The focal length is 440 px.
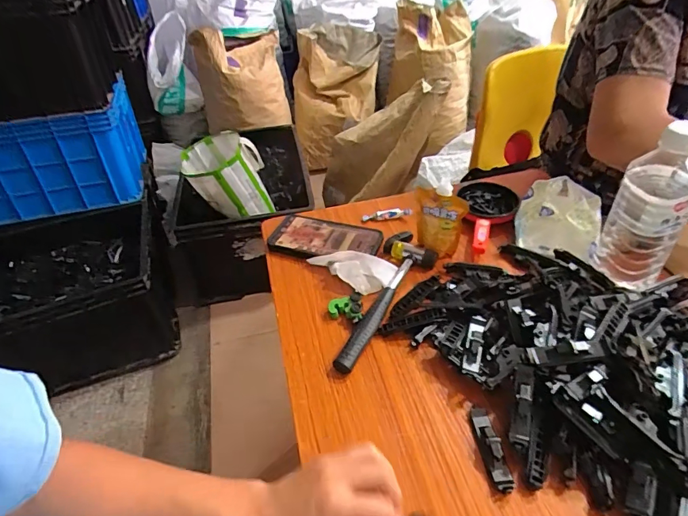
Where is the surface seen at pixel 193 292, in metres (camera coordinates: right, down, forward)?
(-0.537, 0.123, 1.541)

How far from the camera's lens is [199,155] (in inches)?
50.88

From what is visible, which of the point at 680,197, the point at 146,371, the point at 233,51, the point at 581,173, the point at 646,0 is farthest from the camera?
the point at 233,51

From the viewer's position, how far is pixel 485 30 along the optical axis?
186.0cm

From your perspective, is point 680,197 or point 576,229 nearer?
point 680,197

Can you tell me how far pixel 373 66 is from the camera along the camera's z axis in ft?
6.386

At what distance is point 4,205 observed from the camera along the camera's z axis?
1.346 m

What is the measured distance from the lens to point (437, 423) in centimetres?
43.7

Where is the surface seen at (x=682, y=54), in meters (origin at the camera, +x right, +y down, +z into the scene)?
(0.453, -0.272, 0.588)

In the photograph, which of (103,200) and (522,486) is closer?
(522,486)

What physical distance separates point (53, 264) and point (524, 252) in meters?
1.436

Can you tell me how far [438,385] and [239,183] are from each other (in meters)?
0.961

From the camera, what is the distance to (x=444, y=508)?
37.8 centimetres

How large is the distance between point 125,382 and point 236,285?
17.61 inches

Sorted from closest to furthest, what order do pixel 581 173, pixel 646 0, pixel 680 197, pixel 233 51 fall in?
pixel 680 197
pixel 646 0
pixel 581 173
pixel 233 51

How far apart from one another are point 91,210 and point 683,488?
1574 millimetres

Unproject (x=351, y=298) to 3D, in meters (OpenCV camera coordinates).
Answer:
(0.009, 0.050, 0.546)

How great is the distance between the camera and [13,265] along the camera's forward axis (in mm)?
1377

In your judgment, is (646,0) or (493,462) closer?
(493,462)

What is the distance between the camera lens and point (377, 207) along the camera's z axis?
709 millimetres

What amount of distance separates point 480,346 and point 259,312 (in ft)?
3.532

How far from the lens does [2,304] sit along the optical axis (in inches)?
48.61

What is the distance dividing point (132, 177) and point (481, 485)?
146.3cm
